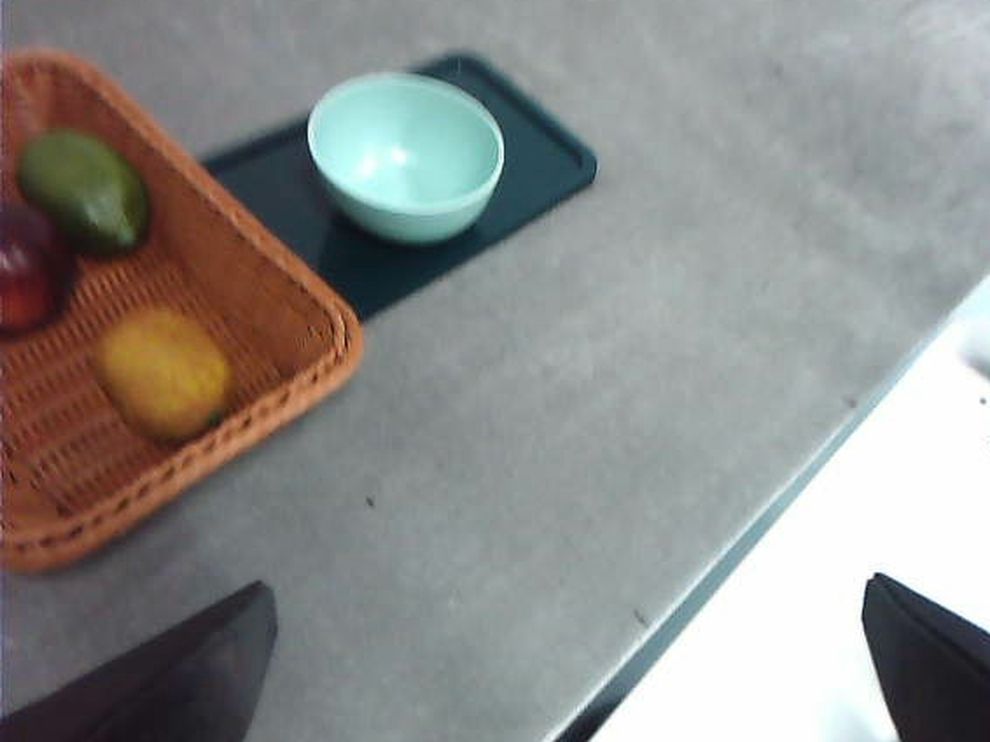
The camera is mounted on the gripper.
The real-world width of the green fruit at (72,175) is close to 52 mm.
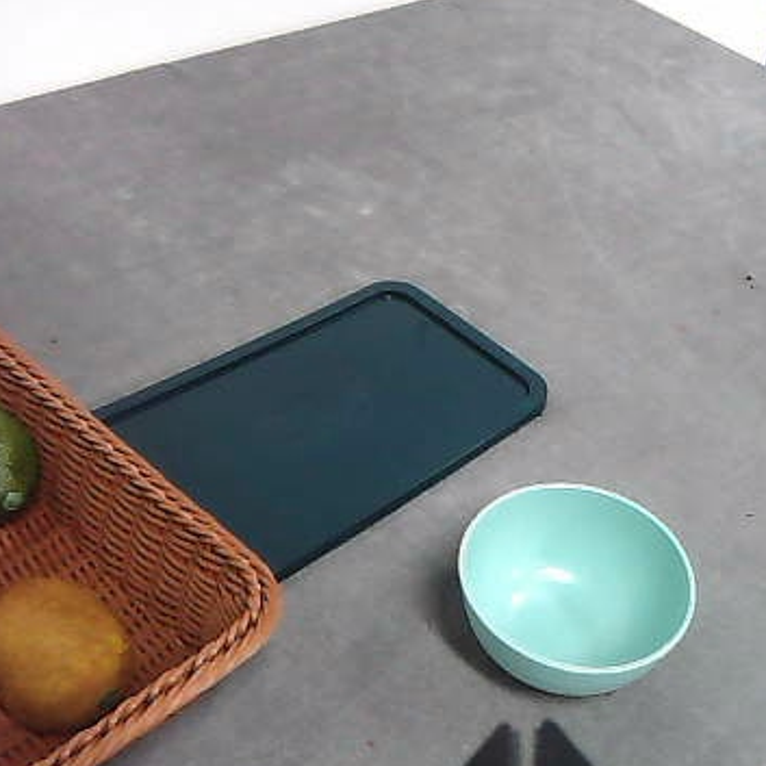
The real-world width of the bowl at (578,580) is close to 115 mm.
